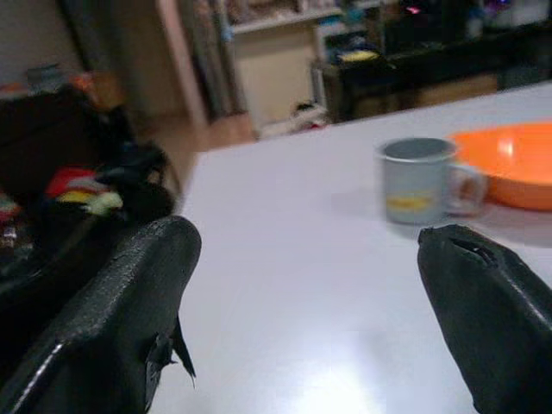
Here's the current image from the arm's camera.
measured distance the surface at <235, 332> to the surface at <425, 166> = 23.5 centimeters
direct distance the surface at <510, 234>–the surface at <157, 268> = 37.4 centimeters
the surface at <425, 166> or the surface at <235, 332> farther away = The surface at <425, 166>
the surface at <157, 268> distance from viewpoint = 7.2 centimeters
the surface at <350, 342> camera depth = 26.4 centimeters
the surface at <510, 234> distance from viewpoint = 34.6 centimeters
